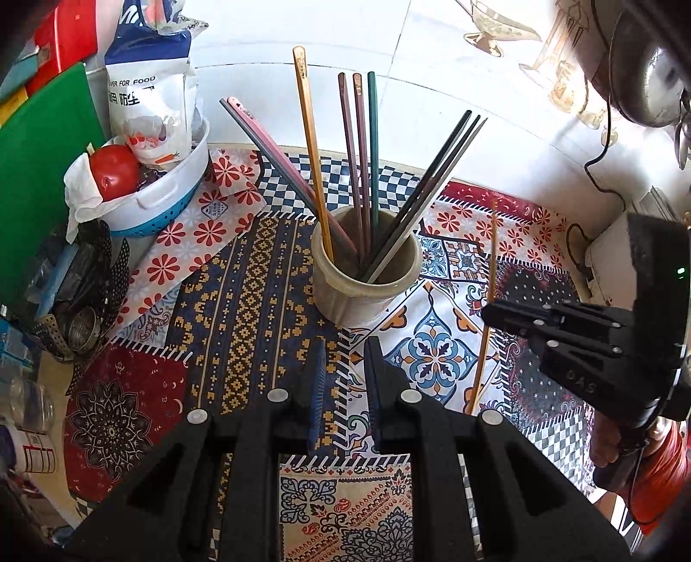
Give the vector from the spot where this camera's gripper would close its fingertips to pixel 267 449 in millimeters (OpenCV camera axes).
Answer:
(-20, 10, -73)

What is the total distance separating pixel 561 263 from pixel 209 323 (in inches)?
23.37

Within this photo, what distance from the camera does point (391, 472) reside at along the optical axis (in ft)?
0.661

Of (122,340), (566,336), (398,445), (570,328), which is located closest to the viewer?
(398,445)

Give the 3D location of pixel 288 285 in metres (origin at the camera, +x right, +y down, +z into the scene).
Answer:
(-0.062, 0.007, 0.281)

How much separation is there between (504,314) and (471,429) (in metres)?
0.122

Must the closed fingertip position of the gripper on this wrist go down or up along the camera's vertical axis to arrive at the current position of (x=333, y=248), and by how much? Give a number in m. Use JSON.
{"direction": "up", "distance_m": 0.060}

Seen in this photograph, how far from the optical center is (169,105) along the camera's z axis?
0.550ft

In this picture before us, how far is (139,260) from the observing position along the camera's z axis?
24.2 cm

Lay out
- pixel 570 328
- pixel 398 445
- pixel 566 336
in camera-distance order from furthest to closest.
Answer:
pixel 570 328, pixel 566 336, pixel 398 445

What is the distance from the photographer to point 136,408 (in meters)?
0.181

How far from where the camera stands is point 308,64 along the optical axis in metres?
0.237

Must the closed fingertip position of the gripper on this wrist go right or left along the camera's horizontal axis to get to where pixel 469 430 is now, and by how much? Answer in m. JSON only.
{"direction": "right", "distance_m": 0.038}

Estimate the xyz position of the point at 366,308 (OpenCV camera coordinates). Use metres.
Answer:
(0.018, 0.026, 0.224)

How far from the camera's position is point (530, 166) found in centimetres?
32.4

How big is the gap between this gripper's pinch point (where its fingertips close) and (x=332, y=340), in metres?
0.134

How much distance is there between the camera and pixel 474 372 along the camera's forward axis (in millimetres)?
266

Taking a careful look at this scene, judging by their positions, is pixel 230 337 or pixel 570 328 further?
pixel 230 337

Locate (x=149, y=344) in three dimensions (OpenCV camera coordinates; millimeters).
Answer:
(-207, 70, 217)

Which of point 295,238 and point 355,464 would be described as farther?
point 295,238

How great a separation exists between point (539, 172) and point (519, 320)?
337mm

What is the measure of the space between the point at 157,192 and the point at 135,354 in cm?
16.9

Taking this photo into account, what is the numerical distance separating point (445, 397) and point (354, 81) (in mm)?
313

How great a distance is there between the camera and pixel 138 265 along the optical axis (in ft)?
0.779

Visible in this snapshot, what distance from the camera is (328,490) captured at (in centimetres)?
18.5

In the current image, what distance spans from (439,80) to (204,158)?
0.977ft

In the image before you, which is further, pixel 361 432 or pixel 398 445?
pixel 361 432
